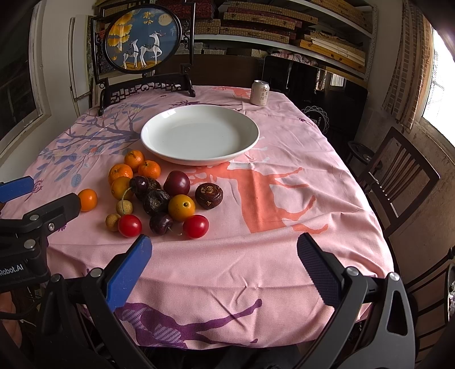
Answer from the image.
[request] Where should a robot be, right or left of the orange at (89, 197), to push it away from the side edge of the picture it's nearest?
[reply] left
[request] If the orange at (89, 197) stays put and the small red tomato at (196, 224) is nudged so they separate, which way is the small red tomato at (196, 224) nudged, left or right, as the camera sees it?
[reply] right
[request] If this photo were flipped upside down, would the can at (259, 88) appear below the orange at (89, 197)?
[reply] yes
